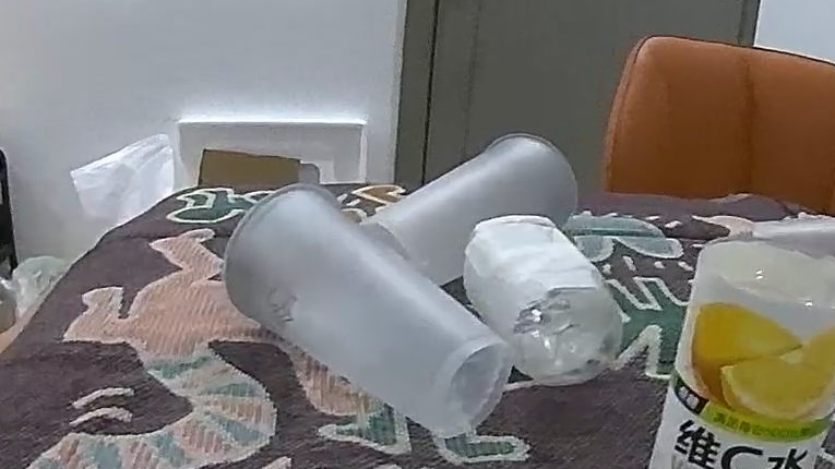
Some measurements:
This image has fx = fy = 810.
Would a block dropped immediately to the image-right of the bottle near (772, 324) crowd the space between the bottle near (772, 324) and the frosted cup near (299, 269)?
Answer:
no
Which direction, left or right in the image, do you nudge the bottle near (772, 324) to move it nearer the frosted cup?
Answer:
left
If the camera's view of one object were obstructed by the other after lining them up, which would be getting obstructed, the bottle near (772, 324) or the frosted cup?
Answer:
the frosted cup
